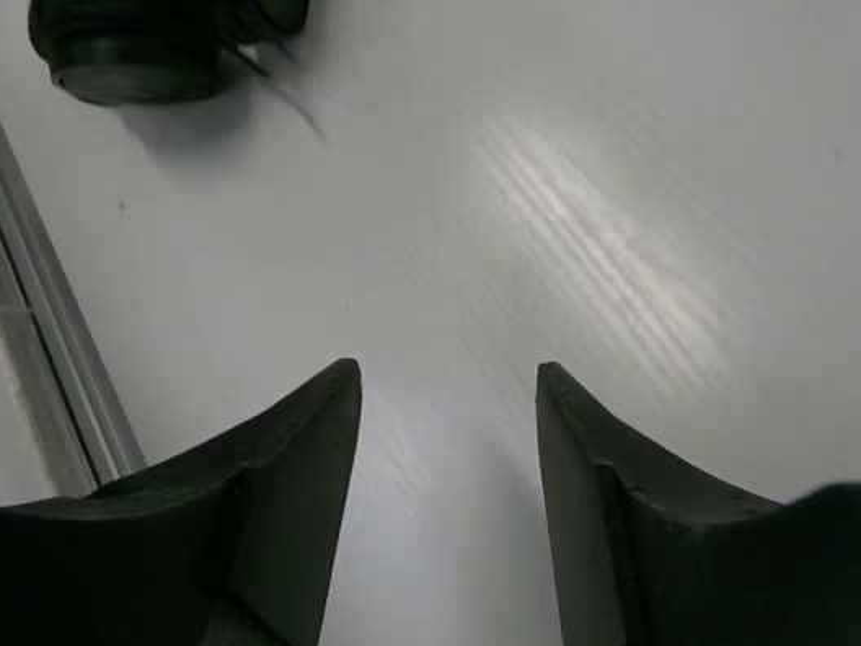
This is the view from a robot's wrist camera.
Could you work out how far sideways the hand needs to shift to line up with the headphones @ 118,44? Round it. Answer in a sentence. With respect to the gripper tips, the lateral displacement of the headphones @ 118,44 is 0.13 m to the left.
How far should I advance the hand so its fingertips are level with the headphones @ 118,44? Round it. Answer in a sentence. The approach-axis offset between the TCP and the headphones @ 118,44 is 0.15 m.
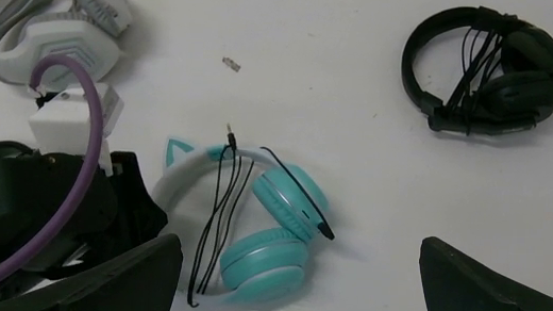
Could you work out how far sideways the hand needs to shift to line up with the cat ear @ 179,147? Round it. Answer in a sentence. With respect to the gripper tips, the lateral displacement of the cat ear @ 179,147 is 0.16 m to the left.
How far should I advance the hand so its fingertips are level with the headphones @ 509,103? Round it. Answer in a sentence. The approach-axis offset between the TCP and the headphones @ 509,103 is 0.28 m.
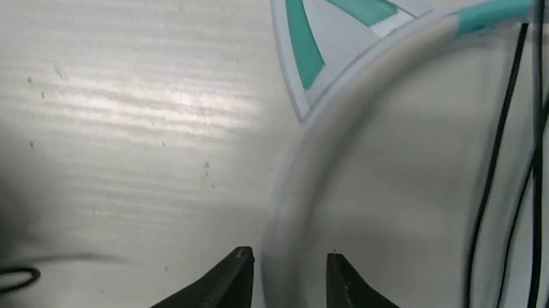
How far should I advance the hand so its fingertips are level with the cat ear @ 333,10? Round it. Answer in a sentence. The approach-axis offset between the TCP and the cat ear @ 333,10 is 0.07 m.
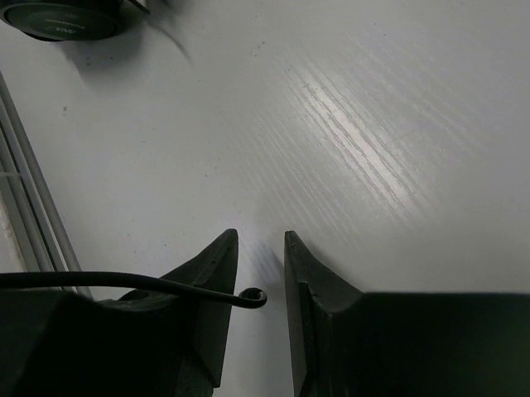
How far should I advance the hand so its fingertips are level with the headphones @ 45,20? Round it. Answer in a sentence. The approach-axis offset between the TCP and the headphones @ 45,20 is 0.13 m.
